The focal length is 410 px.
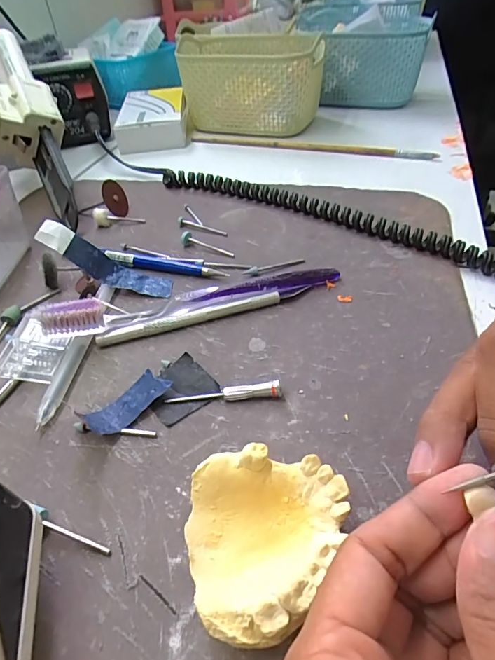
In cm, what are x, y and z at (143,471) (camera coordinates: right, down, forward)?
(-4.7, 6.5, 18.7)

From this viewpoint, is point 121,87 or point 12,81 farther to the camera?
point 121,87

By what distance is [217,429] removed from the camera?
0.20m

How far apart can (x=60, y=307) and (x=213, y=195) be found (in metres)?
0.20

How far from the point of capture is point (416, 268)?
0.29m

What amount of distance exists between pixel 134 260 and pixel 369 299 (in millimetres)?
169

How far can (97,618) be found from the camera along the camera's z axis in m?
0.15

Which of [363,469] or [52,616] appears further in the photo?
[363,469]

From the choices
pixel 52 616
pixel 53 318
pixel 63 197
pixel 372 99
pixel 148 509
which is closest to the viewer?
pixel 52 616

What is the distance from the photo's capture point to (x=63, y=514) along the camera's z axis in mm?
175

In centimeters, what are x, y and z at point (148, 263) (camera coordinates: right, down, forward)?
(-7.4, -4.9, 30.8)

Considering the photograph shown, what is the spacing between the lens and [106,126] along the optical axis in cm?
51.2

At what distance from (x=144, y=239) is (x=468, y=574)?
0.31 metres

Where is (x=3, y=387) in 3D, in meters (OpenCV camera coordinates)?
(-0.133, 0.031, 0.227)

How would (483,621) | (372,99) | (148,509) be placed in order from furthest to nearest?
(372,99)
(148,509)
(483,621)

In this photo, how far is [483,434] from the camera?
0.429 feet

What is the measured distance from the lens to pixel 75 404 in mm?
219

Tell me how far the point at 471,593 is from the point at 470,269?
0.778 ft

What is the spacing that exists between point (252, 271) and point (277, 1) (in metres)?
1.22

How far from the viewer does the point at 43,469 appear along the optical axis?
0.629 ft

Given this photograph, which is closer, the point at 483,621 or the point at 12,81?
the point at 483,621

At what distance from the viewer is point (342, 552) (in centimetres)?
11.9

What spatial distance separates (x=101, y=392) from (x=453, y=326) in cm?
20.4
